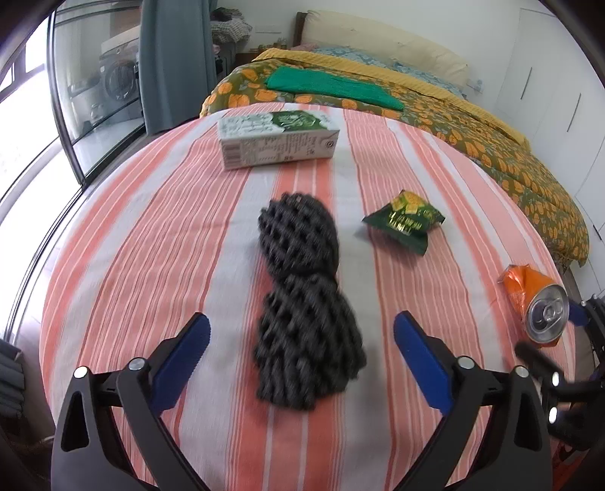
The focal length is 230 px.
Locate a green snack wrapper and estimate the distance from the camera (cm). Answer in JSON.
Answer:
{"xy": [406, 221], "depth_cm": 18.0}

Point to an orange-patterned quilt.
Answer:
(491, 144)

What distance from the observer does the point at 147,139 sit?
47.13 inches

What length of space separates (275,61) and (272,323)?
0.893 metres

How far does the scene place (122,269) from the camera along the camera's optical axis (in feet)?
0.434

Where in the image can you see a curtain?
[170, 57]

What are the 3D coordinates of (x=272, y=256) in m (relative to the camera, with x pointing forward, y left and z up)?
(0.124, 0.015, -0.001)

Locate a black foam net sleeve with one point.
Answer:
(303, 298)

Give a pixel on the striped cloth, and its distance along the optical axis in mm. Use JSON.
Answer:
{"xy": [151, 242], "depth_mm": 150}

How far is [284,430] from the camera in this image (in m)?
0.091

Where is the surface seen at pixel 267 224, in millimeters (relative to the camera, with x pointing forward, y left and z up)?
(134, 20, 17)

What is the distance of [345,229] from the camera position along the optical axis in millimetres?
180

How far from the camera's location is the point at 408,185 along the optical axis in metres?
0.239

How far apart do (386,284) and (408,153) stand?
0.251 meters

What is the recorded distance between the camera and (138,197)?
0.587 feet

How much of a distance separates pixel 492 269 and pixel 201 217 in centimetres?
27.8

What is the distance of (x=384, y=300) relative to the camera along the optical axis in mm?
145

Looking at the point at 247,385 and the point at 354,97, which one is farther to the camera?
the point at 354,97

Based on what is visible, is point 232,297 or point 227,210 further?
point 227,210

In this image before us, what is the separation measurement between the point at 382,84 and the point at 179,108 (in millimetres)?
1323

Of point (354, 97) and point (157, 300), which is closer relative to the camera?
point (157, 300)

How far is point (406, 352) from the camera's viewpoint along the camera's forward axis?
9.4 centimetres

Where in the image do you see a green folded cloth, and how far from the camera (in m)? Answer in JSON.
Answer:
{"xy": [332, 87], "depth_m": 0.470}
